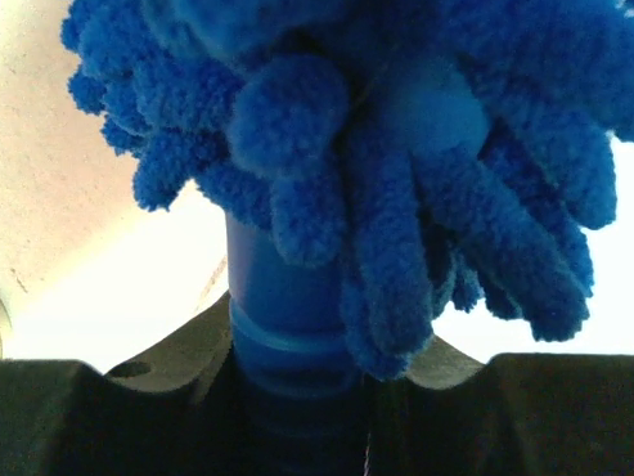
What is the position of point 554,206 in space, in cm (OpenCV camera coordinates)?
(3.1, -0.4, 6.5)

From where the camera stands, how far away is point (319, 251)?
0.06m

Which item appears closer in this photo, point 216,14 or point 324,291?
point 216,14

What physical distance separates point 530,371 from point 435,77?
0.112 ft

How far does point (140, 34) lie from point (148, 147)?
15mm

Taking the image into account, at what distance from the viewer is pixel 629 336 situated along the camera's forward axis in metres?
0.24

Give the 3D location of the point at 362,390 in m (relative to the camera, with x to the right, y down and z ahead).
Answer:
(0.008, 0.026, 0.088)

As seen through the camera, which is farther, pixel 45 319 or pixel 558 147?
pixel 45 319

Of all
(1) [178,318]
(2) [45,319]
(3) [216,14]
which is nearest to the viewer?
(3) [216,14]

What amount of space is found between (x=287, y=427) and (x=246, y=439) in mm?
11

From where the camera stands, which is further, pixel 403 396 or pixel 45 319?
pixel 45 319

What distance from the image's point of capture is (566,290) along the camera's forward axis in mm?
63

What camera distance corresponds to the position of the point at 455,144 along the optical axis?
0.06m

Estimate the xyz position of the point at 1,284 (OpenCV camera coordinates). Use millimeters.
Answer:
(-196, 29, 311)

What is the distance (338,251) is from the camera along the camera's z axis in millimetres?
63

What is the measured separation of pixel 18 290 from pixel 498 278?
0.32 meters

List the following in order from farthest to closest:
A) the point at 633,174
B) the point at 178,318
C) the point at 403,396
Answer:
the point at 178,318
the point at 633,174
the point at 403,396

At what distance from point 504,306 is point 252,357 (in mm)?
40

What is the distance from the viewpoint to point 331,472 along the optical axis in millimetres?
96

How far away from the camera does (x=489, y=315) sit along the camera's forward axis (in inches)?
9.83

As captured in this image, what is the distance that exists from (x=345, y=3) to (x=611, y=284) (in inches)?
9.03

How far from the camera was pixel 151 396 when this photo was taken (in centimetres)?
4.5

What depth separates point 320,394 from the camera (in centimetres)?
8.5
